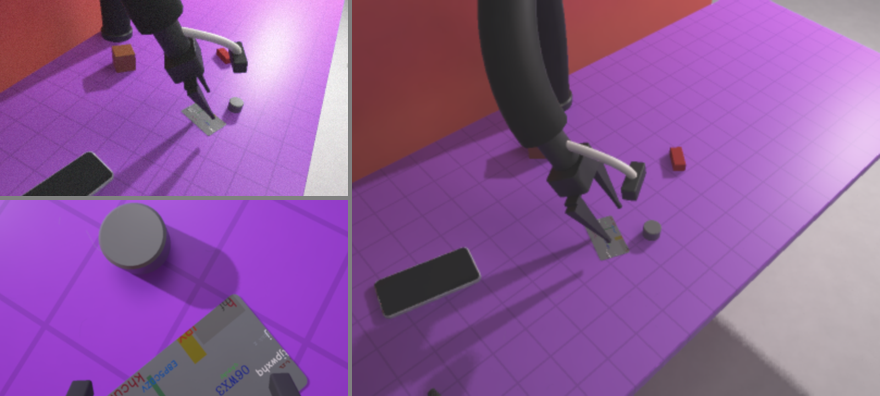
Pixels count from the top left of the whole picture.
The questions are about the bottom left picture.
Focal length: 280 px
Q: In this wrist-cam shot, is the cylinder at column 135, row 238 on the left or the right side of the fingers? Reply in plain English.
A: The cylinder at column 135, row 238 is positioned to the gripper's left.
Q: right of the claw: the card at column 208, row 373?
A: yes
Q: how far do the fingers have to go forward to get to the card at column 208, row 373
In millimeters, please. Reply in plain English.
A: The fingertips would come level with the card at column 208, row 373 after a forward move of 25 millimeters.
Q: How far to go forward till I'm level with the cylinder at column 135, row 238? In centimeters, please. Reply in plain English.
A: Counting only the direction the gripper points, the cylinder at column 135, row 238 is ahead of the jaw tips by 4.1 centimeters.
